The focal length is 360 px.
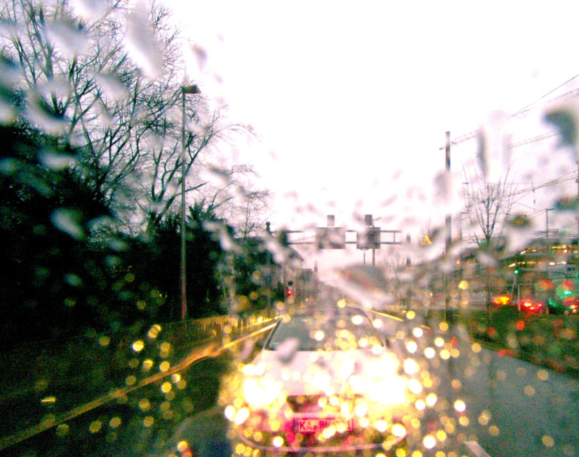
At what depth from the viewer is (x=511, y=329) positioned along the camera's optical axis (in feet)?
47.0

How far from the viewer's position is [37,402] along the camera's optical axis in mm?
5730

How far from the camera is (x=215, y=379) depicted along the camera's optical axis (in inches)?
297

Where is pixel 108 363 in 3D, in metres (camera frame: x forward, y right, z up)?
(7.49, -3.63, -2.76)

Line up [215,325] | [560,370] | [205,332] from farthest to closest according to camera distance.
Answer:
[215,325] → [205,332] → [560,370]

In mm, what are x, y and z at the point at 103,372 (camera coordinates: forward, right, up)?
(7305, -3643, -2877)

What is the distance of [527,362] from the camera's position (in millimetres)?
7294

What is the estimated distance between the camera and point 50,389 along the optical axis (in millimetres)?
6000

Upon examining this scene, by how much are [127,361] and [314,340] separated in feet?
15.0

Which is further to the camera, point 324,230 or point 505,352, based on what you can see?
point 324,230

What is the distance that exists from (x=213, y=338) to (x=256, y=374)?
238 inches

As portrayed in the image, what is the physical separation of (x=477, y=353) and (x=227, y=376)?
6763 millimetres

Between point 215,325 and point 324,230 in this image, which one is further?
point 324,230

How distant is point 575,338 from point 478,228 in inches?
202

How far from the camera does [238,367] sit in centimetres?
885

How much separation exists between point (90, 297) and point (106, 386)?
2.74m

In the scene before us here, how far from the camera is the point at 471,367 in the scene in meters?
7.36

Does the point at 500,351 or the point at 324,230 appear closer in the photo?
the point at 500,351

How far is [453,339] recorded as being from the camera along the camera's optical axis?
40.5 feet

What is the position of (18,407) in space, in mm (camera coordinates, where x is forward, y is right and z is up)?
(5411, -3900, -2612)

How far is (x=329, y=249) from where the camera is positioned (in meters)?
29.1

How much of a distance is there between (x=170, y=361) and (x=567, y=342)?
12.1 meters

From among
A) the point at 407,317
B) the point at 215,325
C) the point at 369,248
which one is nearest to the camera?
the point at 215,325
